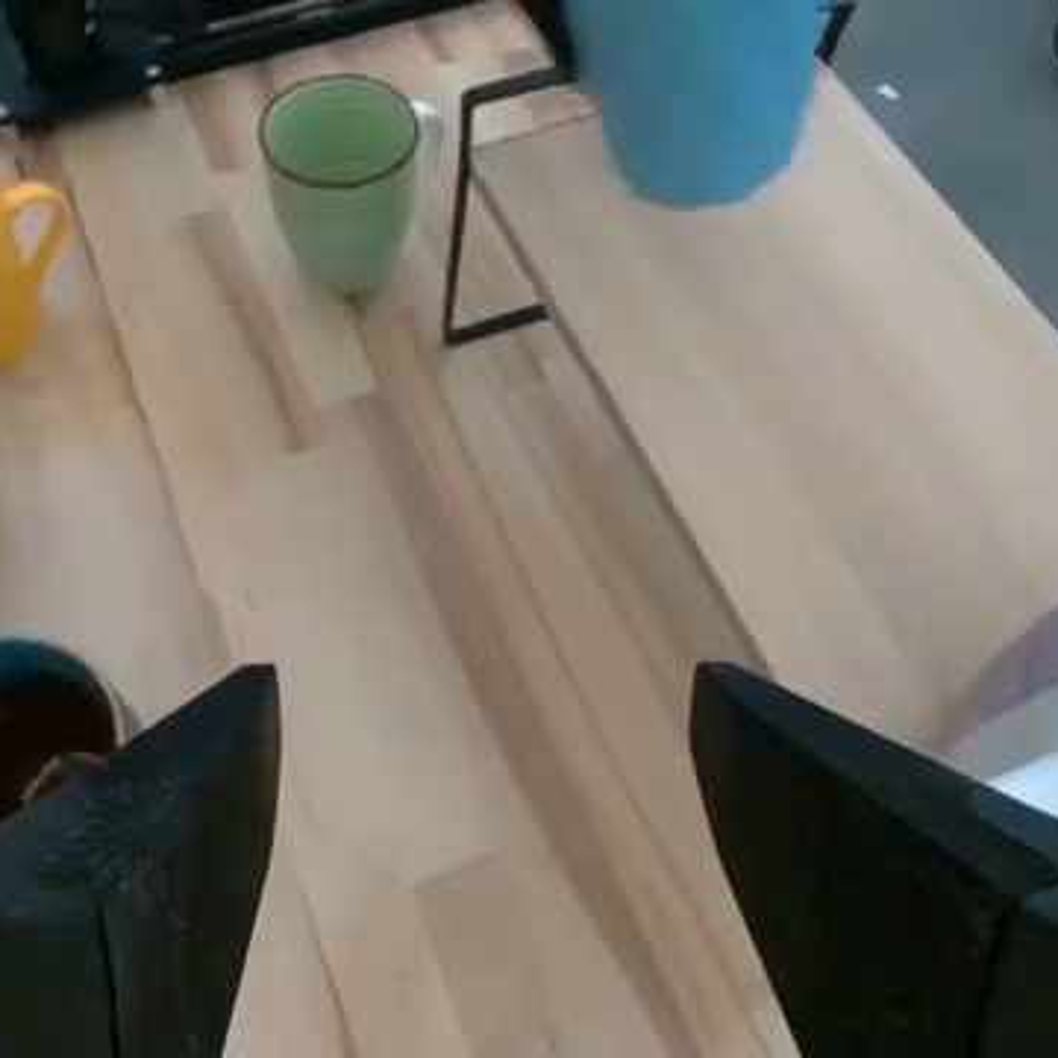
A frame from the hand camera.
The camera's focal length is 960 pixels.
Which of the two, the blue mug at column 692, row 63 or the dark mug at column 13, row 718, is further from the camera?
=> dark mug
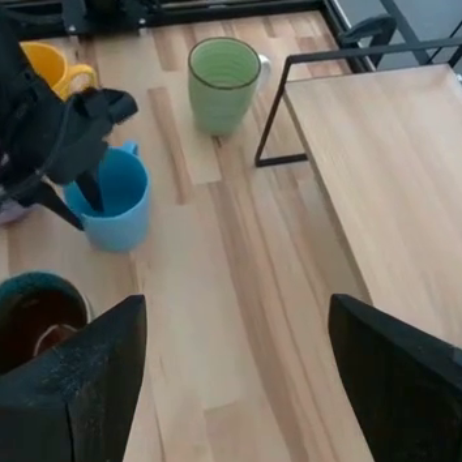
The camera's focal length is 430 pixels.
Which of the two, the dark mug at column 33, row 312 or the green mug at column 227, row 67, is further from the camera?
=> green mug
